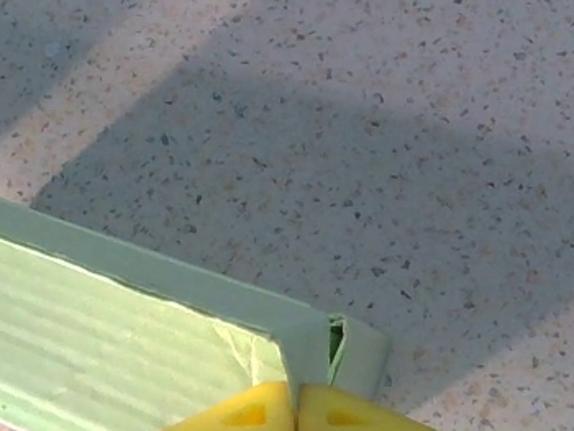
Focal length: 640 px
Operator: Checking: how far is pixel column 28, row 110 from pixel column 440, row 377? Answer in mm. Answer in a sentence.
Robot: The distance separating pixel column 28, row 110 and pixel column 440, row 377 is roughly 195 millimeters.
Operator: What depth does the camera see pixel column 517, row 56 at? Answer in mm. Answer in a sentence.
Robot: In this image, the depth of pixel column 517, row 56 is roughly 232 millimeters.
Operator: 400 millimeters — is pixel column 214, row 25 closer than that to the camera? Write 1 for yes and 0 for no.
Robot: 1
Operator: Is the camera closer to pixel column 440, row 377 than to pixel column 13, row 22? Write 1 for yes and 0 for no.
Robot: 1
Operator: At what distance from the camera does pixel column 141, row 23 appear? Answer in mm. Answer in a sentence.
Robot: The camera is separated from pixel column 141, row 23 by 269 millimeters.
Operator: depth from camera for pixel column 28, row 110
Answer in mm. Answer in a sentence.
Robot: Seen from the camera, pixel column 28, row 110 lies at a depth of 269 millimeters.
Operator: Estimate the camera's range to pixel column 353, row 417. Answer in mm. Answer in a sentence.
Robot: Measured from the camera, pixel column 353, row 417 is 81 millimeters away.
